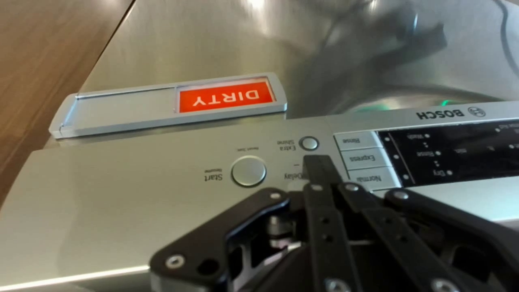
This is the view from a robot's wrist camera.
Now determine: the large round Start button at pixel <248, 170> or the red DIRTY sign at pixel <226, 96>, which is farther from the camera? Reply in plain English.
For the large round Start button at pixel <248, 170> versus the red DIRTY sign at pixel <226, 96>, the deeper object is the red DIRTY sign.
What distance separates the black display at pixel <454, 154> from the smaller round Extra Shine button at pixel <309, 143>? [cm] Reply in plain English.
The distance separating the black display at pixel <454, 154> and the smaller round Extra Shine button at pixel <309, 143> is roughly 9.3 cm.
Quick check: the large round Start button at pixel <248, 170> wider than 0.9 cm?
Yes.
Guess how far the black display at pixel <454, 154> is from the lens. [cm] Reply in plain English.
The black display at pixel <454, 154> appears at a camera distance of 19.2 cm.
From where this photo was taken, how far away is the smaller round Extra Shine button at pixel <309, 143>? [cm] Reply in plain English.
From where the picture was taken, the smaller round Extra Shine button at pixel <309, 143> is about 19.6 cm away.
